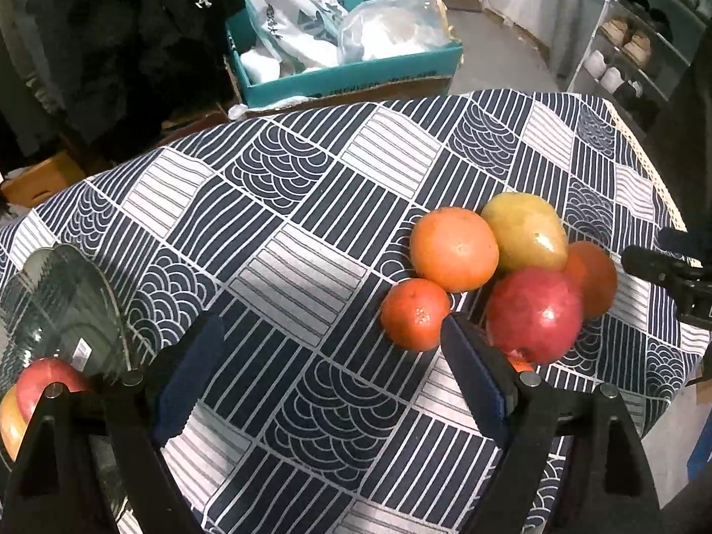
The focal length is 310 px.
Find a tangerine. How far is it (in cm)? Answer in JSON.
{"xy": [414, 314], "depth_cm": 17.3}
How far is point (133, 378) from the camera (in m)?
0.066
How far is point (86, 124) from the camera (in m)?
0.364
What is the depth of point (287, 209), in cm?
24.5
